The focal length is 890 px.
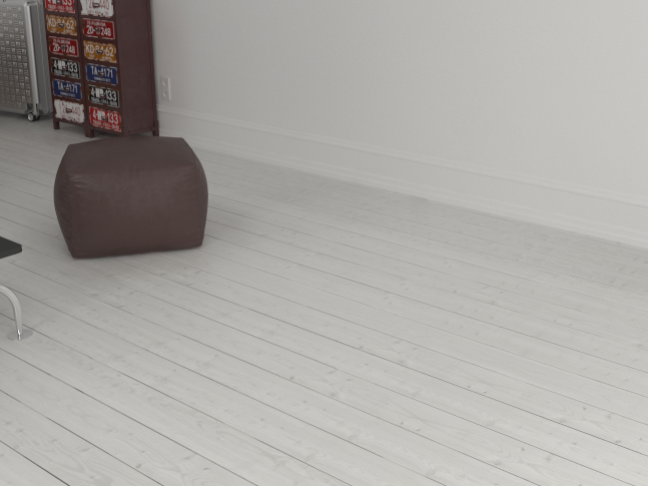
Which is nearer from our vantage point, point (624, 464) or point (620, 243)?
point (624, 464)

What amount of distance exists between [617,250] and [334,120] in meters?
1.66

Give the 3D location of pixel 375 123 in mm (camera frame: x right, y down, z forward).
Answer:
(259, -605, 4475)

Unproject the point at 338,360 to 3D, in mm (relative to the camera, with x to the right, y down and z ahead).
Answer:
(44, 363, 2788)

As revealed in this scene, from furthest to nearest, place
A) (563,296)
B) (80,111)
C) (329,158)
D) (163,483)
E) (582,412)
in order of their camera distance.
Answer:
(80,111) > (329,158) > (563,296) > (582,412) > (163,483)

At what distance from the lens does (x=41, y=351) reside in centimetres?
286

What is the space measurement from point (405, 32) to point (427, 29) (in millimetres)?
129

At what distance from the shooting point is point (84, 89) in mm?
5533

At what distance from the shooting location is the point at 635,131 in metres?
3.61

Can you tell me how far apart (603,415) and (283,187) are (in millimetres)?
2423

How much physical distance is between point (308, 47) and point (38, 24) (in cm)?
226

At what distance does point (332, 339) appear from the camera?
2.93 m

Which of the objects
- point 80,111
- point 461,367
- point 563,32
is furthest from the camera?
point 80,111

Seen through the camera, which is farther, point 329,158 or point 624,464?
point 329,158

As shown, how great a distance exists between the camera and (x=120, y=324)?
9.99 ft

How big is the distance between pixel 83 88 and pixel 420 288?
3108mm

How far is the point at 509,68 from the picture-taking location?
3.90m

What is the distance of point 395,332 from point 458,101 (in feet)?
5.07

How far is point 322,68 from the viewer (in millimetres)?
4599

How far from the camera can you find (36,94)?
5.99 m

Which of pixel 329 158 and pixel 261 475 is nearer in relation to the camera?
pixel 261 475

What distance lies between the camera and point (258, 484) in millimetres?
2192

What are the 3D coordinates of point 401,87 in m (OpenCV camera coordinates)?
(0.38, -0.76, 4.31)
